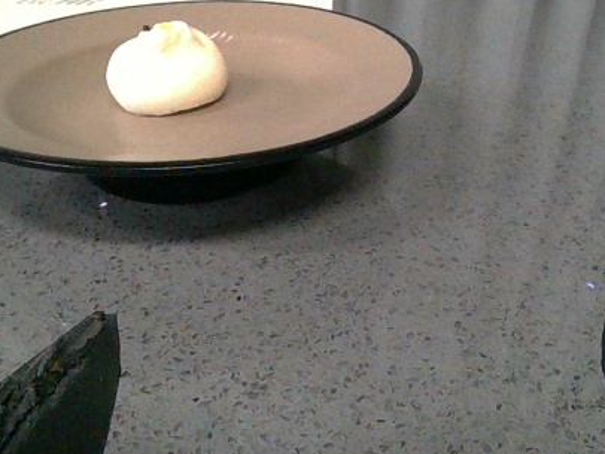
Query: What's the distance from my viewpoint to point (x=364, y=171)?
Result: Estimated at 11.3 in.
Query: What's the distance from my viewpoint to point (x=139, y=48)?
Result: Estimated at 10.7 in.
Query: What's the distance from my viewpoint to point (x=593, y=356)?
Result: Estimated at 7.3 in.
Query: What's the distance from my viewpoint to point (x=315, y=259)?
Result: Estimated at 8.9 in.
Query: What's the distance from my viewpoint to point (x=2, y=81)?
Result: Estimated at 11.2 in.
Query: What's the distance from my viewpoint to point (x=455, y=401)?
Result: Estimated at 6.7 in.
